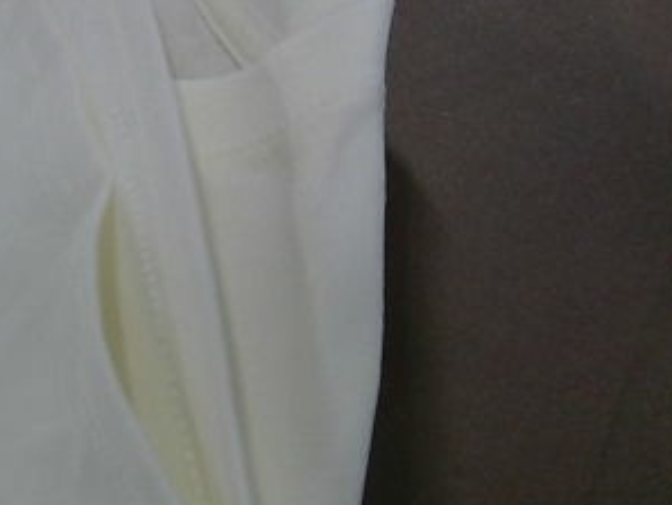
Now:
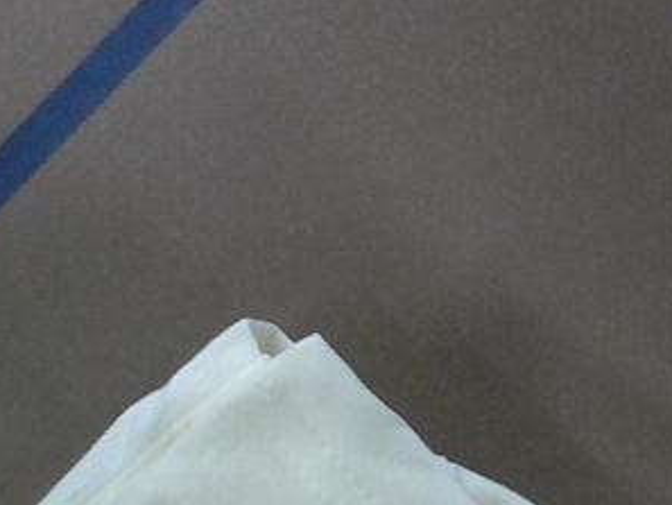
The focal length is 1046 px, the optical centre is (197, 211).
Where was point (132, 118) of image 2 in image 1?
out of view
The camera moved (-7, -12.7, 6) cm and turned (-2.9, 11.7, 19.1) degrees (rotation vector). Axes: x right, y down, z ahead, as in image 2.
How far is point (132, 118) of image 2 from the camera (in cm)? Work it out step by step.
Same point in image 1: out of view, so can't triangulate
Estimated depth ≈ 22.0 cm
